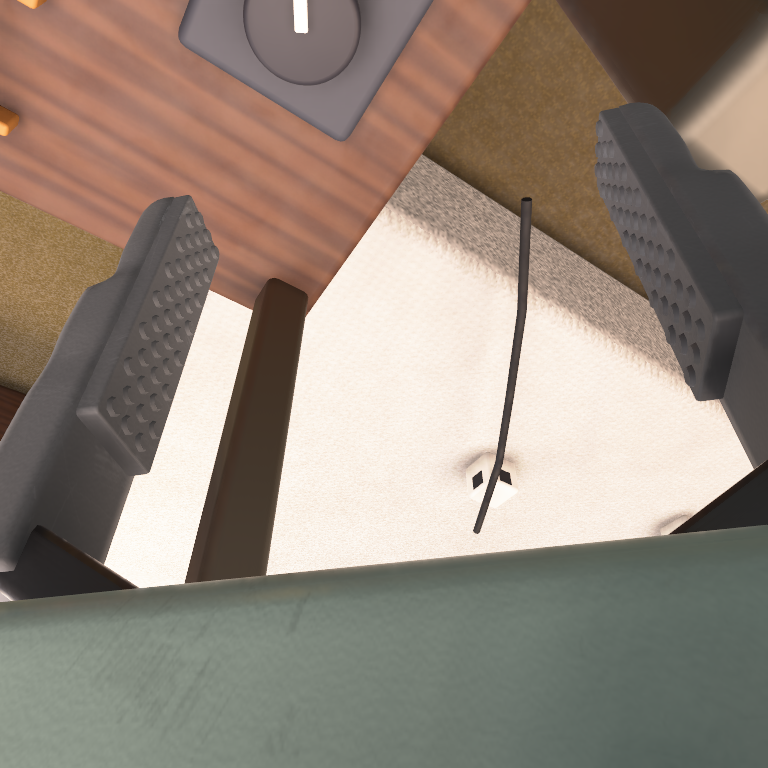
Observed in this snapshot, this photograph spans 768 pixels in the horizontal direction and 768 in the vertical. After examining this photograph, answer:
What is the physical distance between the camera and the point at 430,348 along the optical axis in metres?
1.218

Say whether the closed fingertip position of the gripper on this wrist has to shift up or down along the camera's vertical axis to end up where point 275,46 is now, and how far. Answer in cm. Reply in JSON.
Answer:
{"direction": "up", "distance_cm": 16.4}

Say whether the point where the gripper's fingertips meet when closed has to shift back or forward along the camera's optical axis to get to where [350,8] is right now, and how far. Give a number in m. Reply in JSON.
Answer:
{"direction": "forward", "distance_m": 0.237}

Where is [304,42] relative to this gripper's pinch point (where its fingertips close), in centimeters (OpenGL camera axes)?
(-4.9, 16.5, -25.0)

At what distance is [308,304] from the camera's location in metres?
0.570

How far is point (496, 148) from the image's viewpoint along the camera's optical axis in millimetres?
1287

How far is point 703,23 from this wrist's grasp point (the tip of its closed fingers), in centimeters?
9.0

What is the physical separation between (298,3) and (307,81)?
0.145 feet

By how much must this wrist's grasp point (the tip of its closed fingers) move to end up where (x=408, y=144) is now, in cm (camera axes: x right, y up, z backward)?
(1.6, 13.7, -33.6)

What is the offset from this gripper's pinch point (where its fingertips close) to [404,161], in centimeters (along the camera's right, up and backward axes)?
(1.4, 12.8, -34.5)

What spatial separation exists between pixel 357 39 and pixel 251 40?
0.064m

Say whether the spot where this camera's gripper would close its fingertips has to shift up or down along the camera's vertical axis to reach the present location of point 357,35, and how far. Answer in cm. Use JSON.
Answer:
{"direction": "up", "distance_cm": 16.8}

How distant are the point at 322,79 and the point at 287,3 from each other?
0.045 m

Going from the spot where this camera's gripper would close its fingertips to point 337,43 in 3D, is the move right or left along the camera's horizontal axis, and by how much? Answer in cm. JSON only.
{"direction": "left", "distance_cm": 3.0}

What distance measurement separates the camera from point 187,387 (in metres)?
1.297

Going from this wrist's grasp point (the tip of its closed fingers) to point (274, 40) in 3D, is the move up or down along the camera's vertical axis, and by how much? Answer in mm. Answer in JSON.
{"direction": "up", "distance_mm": 166}

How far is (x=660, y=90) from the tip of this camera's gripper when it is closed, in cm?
7.8

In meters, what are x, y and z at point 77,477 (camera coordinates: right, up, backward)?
(-0.042, -0.013, -0.087)

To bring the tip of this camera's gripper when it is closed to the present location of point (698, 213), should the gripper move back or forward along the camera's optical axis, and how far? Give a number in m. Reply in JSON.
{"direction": "back", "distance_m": 0.041}

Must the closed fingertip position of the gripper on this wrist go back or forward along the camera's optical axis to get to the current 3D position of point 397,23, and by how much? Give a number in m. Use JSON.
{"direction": "forward", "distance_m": 0.272}
